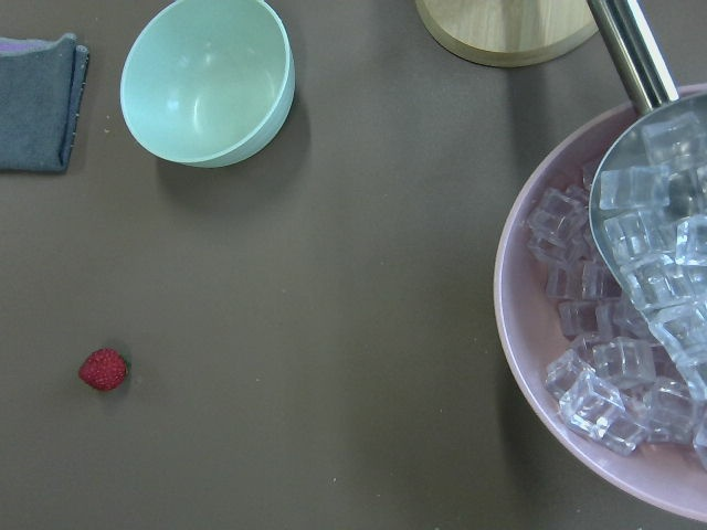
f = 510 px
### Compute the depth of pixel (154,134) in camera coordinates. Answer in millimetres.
about 382 millimetres

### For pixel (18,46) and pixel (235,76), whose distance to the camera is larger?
pixel (18,46)

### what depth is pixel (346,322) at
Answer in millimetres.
about 365 millimetres

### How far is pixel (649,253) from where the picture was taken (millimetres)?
about 244 millimetres

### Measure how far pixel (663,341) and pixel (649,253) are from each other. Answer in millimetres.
about 42 millimetres

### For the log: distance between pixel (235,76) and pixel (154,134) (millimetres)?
about 83 millimetres

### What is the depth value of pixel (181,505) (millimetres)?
about 373 millimetres

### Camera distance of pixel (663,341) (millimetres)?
about 241 millimetres

